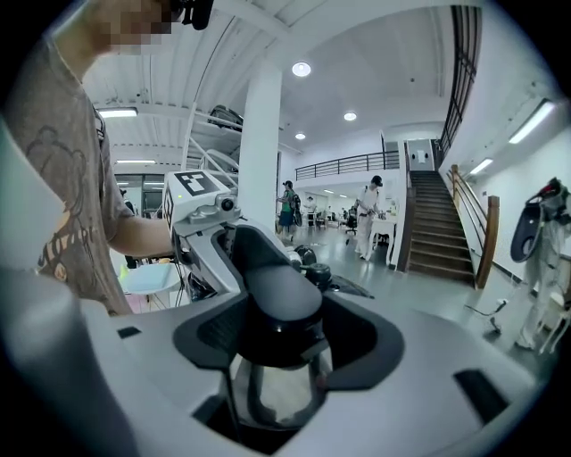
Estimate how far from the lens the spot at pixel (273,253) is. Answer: 16.8 cm.
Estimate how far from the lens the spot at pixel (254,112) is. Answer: 88.9 cm.
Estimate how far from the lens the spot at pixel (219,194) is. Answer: 17.9 cm.
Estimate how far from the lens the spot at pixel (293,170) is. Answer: 748.4 cm.
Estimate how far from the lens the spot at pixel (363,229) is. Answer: 246.8 cm.
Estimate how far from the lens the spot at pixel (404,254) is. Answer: 165.1 cm.
